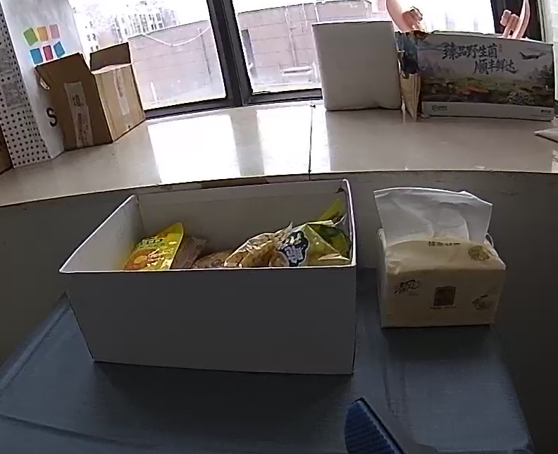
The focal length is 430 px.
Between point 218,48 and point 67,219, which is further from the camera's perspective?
point 218,48

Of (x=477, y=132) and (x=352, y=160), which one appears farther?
(x=477, y=132)

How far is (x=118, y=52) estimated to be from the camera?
3.288ft

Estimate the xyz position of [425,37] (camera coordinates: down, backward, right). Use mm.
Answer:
(-344, -716, 286)

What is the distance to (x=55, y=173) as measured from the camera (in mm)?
723

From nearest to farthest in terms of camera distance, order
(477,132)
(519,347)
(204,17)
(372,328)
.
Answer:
(372,328) → (519,347) → (477,132) → (204,17)

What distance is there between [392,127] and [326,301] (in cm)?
45.5

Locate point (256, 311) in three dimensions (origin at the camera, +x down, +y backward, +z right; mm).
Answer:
(75, -382, -20)

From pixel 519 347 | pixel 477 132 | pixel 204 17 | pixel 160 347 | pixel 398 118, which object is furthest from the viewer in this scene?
pixel 204 17

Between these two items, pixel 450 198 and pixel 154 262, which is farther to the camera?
pixel 154 262

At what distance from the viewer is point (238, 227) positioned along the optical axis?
571 mm

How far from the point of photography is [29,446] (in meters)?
0.324

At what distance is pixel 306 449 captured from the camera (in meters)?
0.328

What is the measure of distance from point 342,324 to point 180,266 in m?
0.234

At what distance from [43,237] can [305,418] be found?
503mm

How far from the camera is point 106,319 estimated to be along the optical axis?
0.410m

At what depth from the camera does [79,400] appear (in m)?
0.384

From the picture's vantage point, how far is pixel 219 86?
3.527 feet

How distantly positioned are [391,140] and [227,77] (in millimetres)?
546

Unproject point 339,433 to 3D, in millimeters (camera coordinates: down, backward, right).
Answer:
(172, -341, 60)

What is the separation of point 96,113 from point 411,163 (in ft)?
2.144

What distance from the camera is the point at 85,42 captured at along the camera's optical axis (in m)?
1.029

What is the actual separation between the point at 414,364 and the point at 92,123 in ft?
2.599
